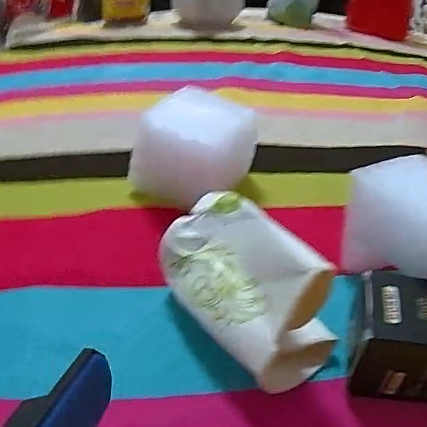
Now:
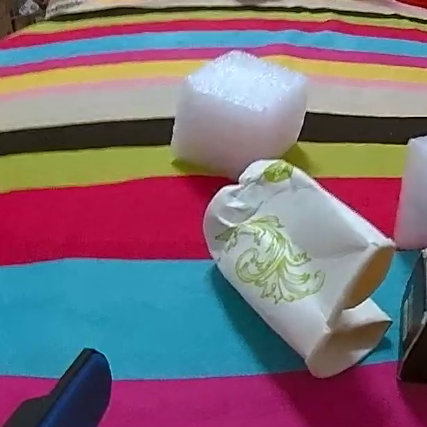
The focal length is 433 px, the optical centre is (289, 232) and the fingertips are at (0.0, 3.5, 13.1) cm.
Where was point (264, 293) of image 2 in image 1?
[216, 316]
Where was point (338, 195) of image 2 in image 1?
[284, 223]
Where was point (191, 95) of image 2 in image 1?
[148, 130]
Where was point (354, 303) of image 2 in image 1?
[299, 324]
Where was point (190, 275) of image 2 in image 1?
[147, 301]
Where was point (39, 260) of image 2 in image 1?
[6, 288]
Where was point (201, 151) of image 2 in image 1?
[157, 184]
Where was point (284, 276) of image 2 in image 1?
[234, 300]
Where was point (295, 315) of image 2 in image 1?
[245, 336]
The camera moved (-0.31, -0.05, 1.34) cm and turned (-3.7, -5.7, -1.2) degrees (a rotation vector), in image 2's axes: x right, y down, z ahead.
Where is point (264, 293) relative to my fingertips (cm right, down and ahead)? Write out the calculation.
In image 1: (216, 316)
Lens distortion: small
With the camera's turn undone = (216, 316) rotated by (3.7, 5.7, 1.2) degrees = (259, 285)
Parallax in y = 285 - 293 = -8 px, too small to triangulate
Estimated depth: about 15.4 cm
Right of the camera = (x - centre x) * depth / focal length = (264 - 289) * 15.4 / 433 = -0.9 cm
Down from the camera = (y - centre y) * depth / focal length = (293 - 232) * 15.4 / 433 = 2.2 cm
Offset = (right, down, depth) - fingertips = (-0.9, 2.2, 15.4) - (0.0, 3.5, 13.1) = (-0.9, -1.3, 2.3) cm
Is that point where the fingertips would close? no
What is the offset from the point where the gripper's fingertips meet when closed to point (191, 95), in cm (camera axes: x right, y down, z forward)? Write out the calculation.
In image 1: (148, 130)
Lens distortion: too large to triangulate
Estimated depth: about 23.1 cm
Right of the camera: about -5.5 cm
Down from the camera: about -7.7 cm
Offset = (right, down, depth) - fingertips = (-5.5, -7.7, 23.1) - (0.0, 3.5, 13.1) = (-5.5, -11.2, 10.0) cm
Is that point where the fingertips would close? no
